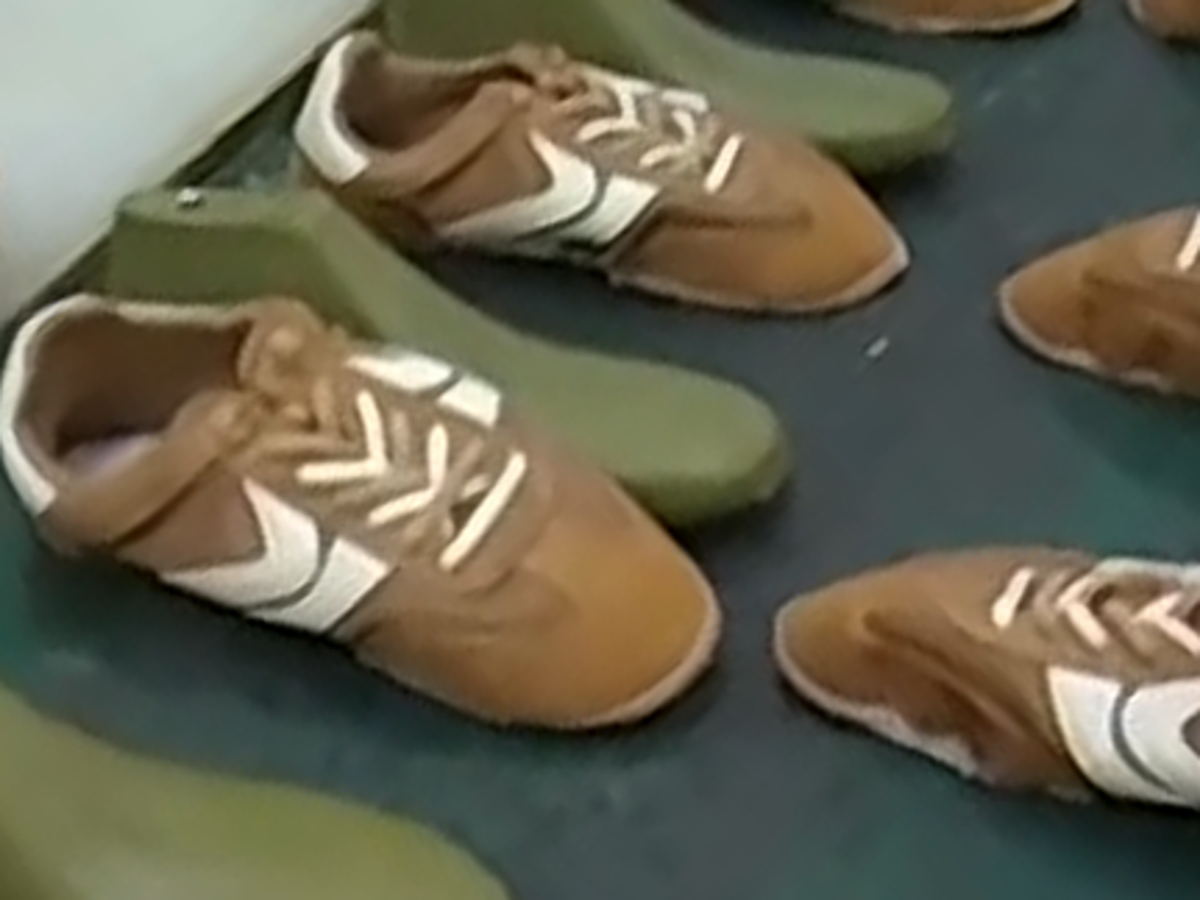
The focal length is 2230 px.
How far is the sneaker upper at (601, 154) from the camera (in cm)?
90.1
